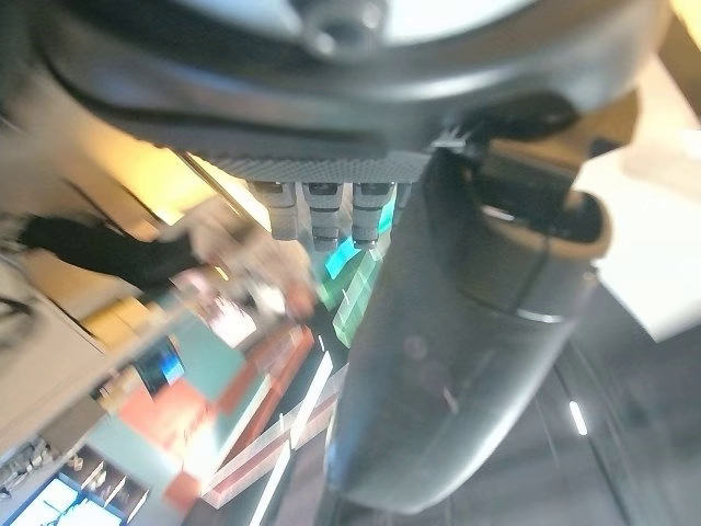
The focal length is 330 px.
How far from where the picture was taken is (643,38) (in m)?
0.042

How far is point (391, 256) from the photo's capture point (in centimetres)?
6.3

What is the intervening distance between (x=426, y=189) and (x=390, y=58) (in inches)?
0.76

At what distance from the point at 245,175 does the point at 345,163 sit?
22mm

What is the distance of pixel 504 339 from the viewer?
5.3 cm

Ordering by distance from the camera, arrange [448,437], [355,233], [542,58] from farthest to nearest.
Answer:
[355,233]
[448,437]
[542,58]

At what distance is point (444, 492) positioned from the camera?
0.079 m

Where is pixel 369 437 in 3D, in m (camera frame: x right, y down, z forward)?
(0.001, 0.035, 0.074)

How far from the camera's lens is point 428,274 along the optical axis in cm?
5.5

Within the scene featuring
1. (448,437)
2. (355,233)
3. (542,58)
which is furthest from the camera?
(355,233)

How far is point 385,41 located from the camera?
4.1 centimetres

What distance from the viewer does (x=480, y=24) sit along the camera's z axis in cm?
3.9

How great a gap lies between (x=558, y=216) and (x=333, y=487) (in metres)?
0.084

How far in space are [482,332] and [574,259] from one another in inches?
0.66

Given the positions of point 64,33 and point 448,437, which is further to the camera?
point 448,437

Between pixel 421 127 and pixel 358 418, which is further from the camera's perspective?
pixel 358 418

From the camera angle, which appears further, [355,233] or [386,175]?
[355,233]

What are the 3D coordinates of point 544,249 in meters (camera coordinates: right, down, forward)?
(0.025, -0.004, 0.047)

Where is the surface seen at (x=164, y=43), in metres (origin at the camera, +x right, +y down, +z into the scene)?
(-0.025, -0.029, 0.041)

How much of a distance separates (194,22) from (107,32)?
0.038 ft

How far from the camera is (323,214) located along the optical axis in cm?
14.2

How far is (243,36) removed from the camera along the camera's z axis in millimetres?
41
